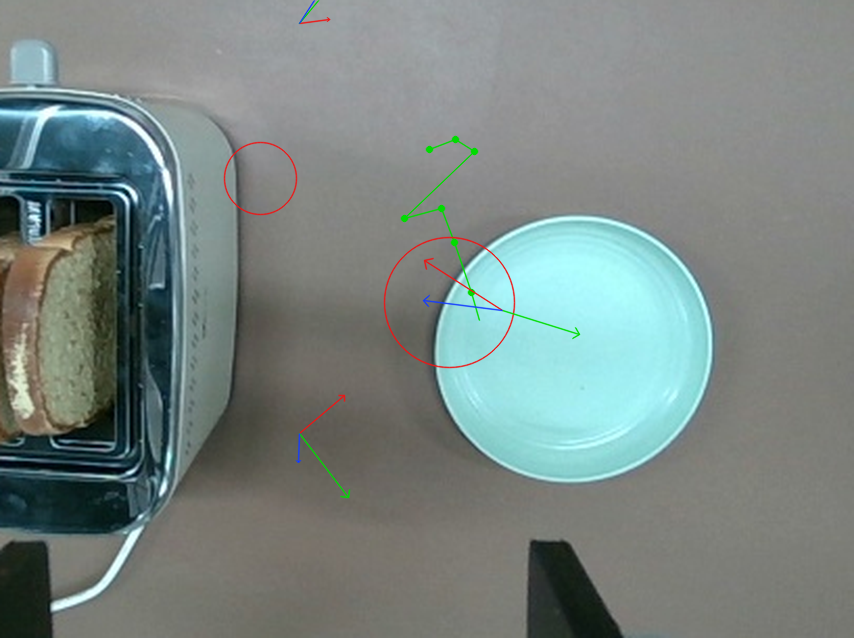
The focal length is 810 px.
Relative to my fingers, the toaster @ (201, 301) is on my left.
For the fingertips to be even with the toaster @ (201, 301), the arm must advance 32 centimeters.
